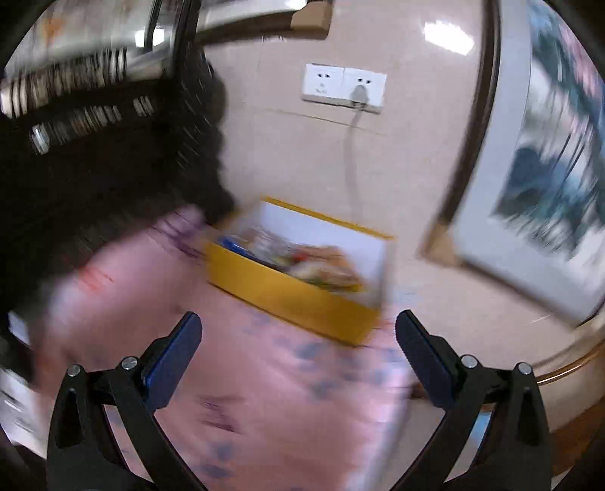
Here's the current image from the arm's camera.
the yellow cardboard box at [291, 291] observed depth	34.9 cm
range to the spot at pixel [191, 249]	49.3 cm
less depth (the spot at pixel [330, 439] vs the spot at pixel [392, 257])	the spot at pixel [330, 439]
